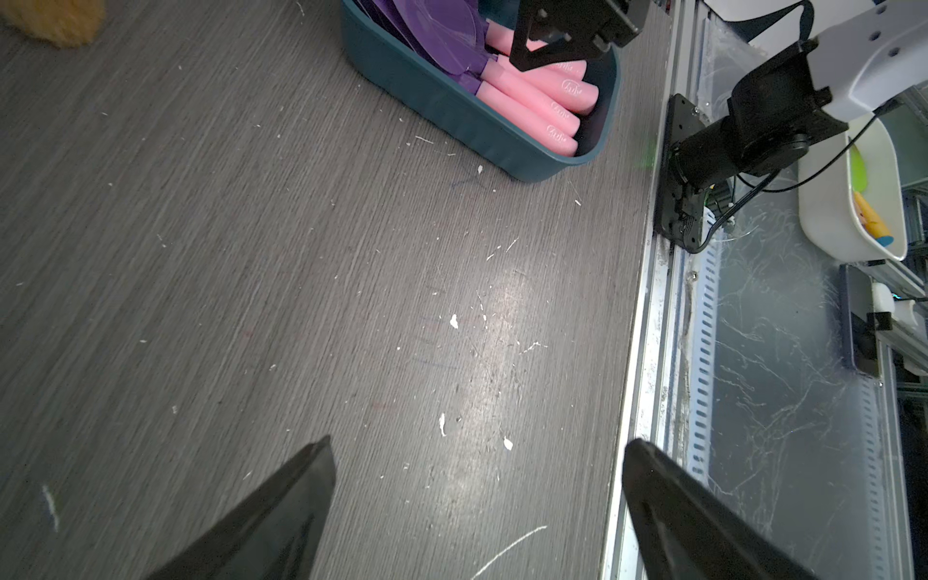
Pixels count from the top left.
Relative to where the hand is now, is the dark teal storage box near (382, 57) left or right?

left

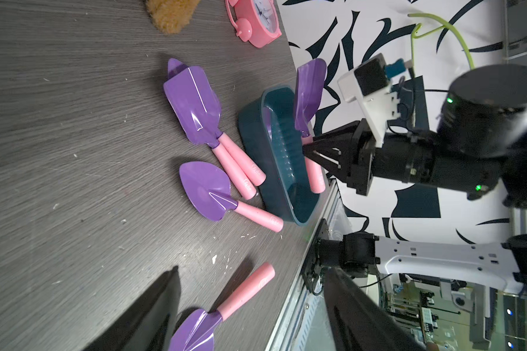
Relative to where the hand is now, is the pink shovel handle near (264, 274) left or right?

right

